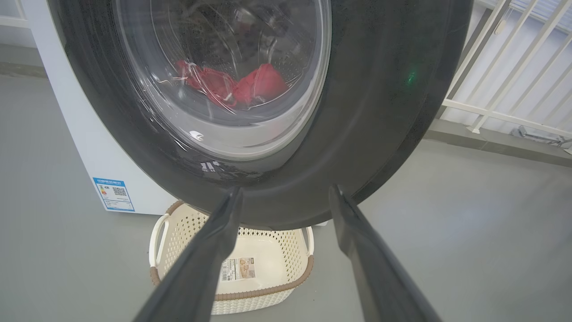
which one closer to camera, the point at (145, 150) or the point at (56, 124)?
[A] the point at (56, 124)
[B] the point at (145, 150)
B

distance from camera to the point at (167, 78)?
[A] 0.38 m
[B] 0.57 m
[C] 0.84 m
A

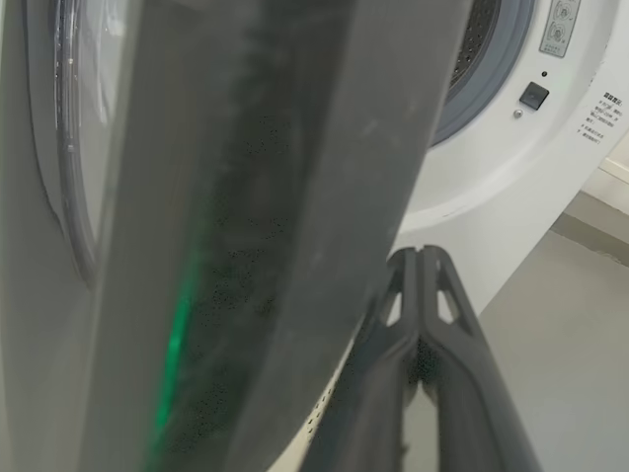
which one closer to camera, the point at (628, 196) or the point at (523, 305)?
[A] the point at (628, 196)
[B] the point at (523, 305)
B

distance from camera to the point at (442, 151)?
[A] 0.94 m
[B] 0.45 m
B

